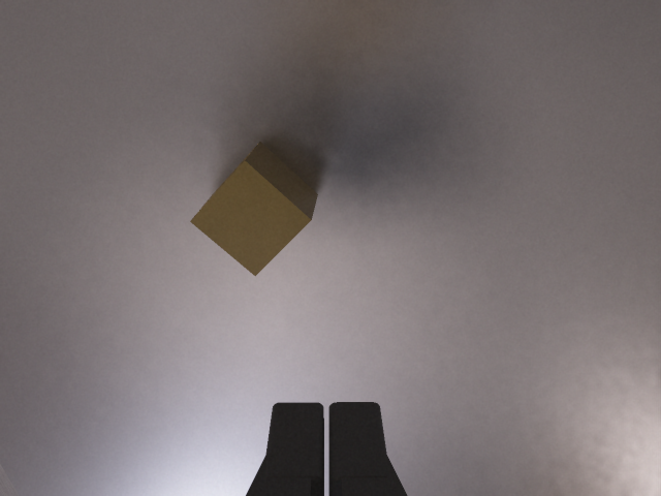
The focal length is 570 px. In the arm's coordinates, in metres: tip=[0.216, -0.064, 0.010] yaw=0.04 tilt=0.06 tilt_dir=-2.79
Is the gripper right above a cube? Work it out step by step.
Cube: pixel (257, 210)
Where the gripper would land: (340, 271)
Error right in the image ≈ -0.024 m
Error up in the image ≈ 0.032 m
Image right, in the arm's axes = (cos(yaw), sin(yaw)) = (cos(0.04), sin(0.04)) = (0.999, 0.040)
Image up, in the arm's axes = (-sin(yaw), cos(yaw)) = (-0.040, 0.999)
Move = error right · image right + error up · image up = -0.024 · (0.999, 0.040) + 0.032 · (-0.040, 0.999) = (-0.025, 0.031) m
Goal = tip + move = (0.216, -0.064) + (-0.025, 0.031) = (0.191, -0.033) m
Distance to move = √((-0.025)² + 0.031²) = 0.040 m
Lined up (within 0.02 m)? 0.040 ≥ 0.02, so no
